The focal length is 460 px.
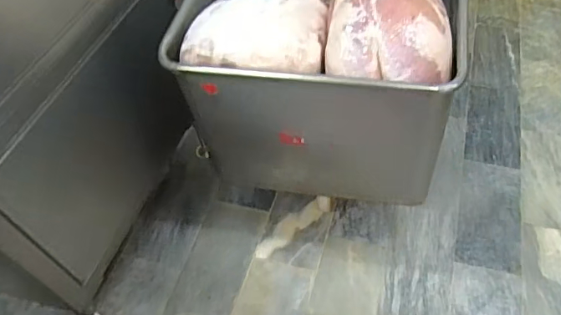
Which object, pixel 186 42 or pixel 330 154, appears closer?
pixel 186 42

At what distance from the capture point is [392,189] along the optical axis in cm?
120.2

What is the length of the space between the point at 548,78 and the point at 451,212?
76.9cm

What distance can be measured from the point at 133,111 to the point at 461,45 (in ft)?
2.62

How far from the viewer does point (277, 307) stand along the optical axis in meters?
1.39

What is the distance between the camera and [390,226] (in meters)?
1.47

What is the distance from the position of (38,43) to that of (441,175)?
1.23 m

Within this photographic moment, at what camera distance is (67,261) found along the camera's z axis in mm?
1138

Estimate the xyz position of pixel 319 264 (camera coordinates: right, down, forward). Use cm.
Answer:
(12.8, 33.2, 144.5)

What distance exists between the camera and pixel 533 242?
4.526 ft

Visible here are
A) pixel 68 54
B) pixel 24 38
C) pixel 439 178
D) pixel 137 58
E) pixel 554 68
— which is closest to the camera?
pixel 24 38

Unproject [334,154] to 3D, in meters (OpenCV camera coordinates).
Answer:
(0.143, -0.009, 1.199)

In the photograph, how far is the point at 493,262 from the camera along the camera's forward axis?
1.36 m

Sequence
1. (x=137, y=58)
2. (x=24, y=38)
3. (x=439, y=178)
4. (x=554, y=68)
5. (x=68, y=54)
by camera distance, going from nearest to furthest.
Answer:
(x=24, y=38) < (x=68, y=54) < (x=137, y=58) < (x=439, y=178) < (x=554, y=68)

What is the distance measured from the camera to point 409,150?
43.64 inches

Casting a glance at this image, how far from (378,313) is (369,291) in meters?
0.07

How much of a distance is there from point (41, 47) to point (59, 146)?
0.22 metres

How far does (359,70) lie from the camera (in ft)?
3.07

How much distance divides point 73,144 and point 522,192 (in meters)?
1.33

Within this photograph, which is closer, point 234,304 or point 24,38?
point 24,38

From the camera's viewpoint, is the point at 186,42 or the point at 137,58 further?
the point at 137,58

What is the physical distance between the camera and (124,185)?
4.122ft

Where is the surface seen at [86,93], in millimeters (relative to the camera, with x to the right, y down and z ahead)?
(-410, -137, 1051)
